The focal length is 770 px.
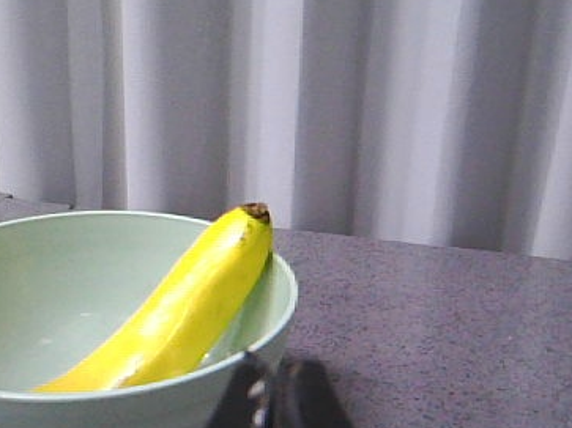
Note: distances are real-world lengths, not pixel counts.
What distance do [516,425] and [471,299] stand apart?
16.2cm

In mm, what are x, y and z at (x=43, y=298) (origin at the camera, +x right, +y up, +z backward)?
(-142, -49, -451)

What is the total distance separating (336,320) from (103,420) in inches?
11.29

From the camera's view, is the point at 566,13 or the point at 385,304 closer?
the point at 385,304

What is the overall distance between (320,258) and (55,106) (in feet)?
1.03

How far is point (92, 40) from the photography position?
735 millimetres

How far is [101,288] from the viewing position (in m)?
0.47

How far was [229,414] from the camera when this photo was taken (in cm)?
9.8

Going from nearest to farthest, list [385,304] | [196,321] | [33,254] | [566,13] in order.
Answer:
[196,321] → [33,254] → [385,304] → [566,13]

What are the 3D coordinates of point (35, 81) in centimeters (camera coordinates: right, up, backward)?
(-24.4, 13.0, -74.8)

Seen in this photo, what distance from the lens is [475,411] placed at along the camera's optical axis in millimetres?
458

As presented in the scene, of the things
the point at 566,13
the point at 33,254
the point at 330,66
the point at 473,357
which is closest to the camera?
the point at 33,254

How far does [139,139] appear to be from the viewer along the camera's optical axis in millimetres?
734

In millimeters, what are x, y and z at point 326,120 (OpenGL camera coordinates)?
(38, 86, -708)

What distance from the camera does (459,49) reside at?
65.3cm

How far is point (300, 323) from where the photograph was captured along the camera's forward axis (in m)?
0.55

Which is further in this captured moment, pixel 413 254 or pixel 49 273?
pixel 413 254

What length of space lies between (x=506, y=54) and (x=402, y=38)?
89 millimetres

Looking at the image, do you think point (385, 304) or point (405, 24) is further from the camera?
point (405, 24)

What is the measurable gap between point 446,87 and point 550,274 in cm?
18.1

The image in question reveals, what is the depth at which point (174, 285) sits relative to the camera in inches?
15.86

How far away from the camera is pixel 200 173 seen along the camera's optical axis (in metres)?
0.76

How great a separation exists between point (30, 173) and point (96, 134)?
0.263 feet
